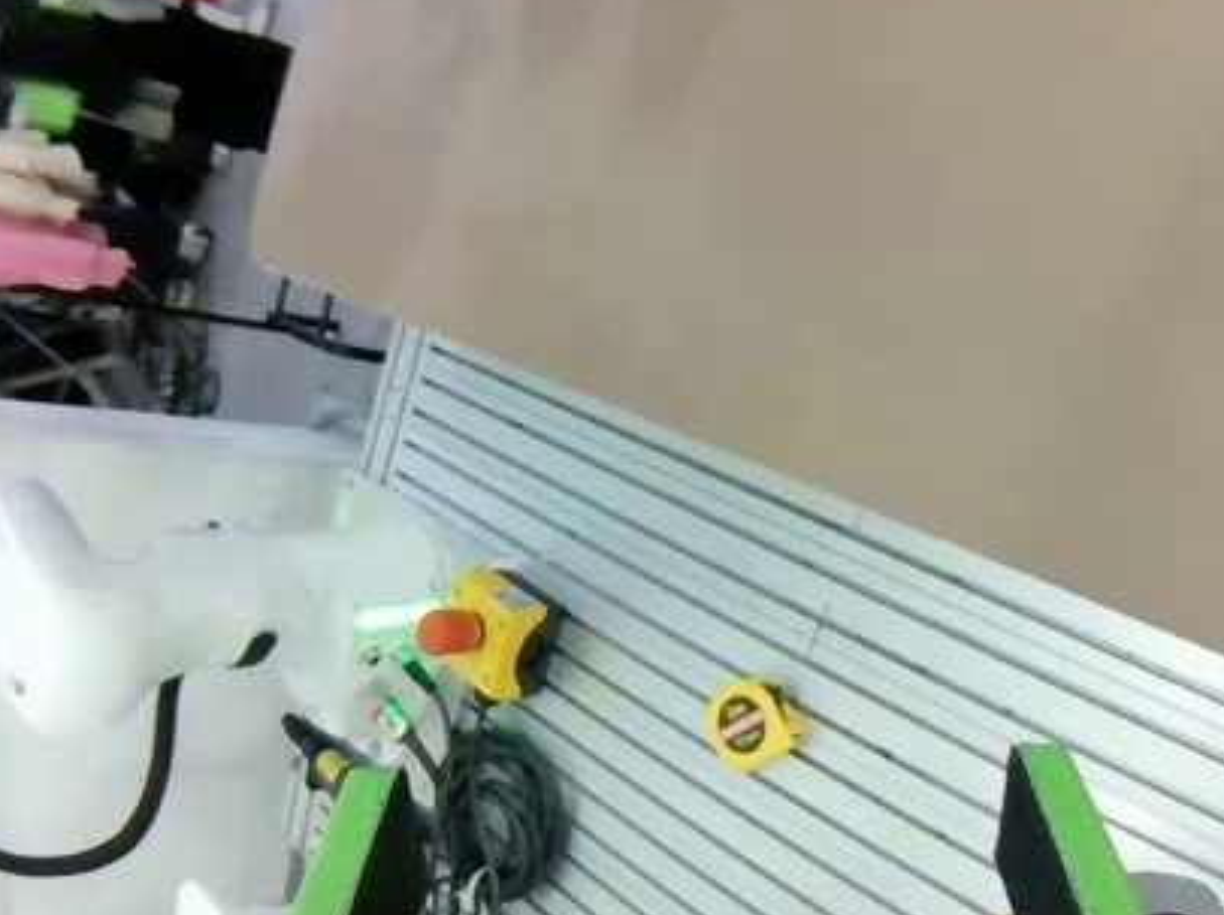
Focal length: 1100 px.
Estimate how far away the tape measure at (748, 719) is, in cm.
74.6
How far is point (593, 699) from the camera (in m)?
0.828
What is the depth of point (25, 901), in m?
1.726
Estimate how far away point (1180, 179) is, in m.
0.440
